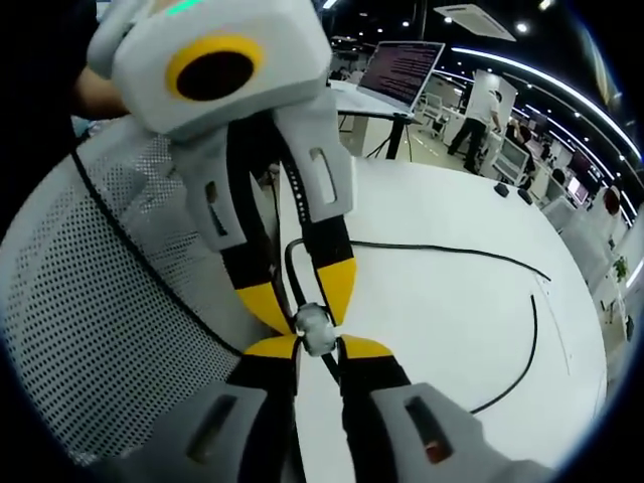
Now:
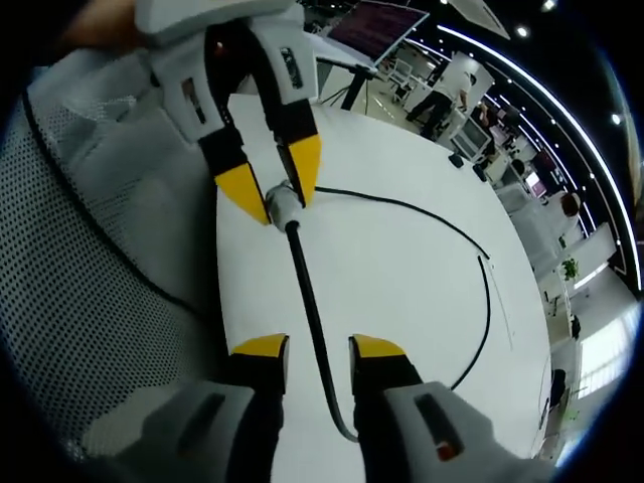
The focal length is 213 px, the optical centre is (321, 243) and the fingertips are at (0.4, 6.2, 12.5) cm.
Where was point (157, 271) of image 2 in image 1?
[223, 322]
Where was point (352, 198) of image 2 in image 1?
[402, 250]
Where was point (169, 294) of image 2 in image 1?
[232, 346]
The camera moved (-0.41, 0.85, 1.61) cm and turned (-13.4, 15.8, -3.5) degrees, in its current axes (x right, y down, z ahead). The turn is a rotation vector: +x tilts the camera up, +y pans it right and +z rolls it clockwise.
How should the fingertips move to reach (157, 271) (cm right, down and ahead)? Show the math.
Same point in image 1: (223, 322)
Lens distortion: too large to triangulate
Estimated depth ≈ 13.3 cm
Right of the camera ≈ -13.3 cm
Down from the camera ≈ 2.2 cm
From the fingertips = (right, down, depth) - fingertips = (-13.3, 2.2, 13.3) - (0.4, 6.2, 12.5) = (-13.7, -4.0, 0.8) cm
Between the fingers? no
